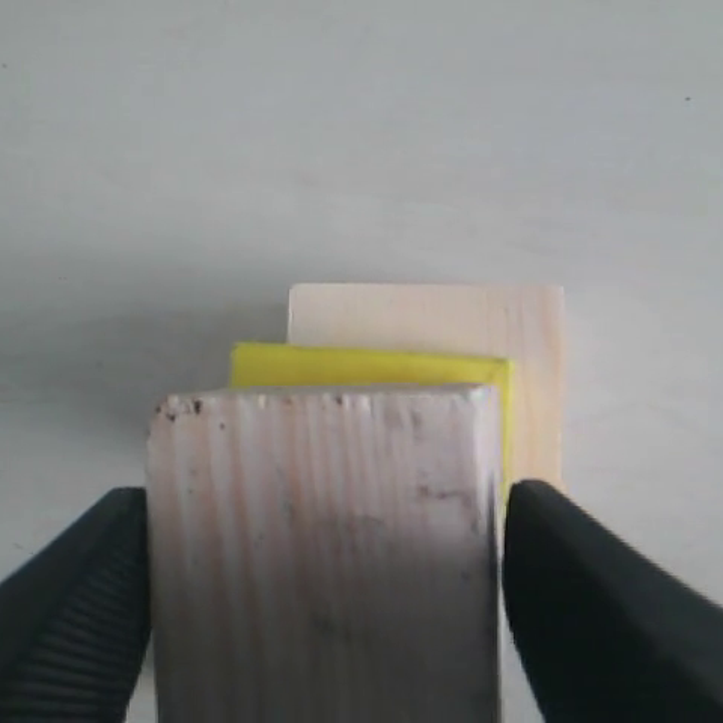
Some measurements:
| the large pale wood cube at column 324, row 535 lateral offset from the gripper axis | 0.1 cm left |
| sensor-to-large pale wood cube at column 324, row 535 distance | 10.3 cm |
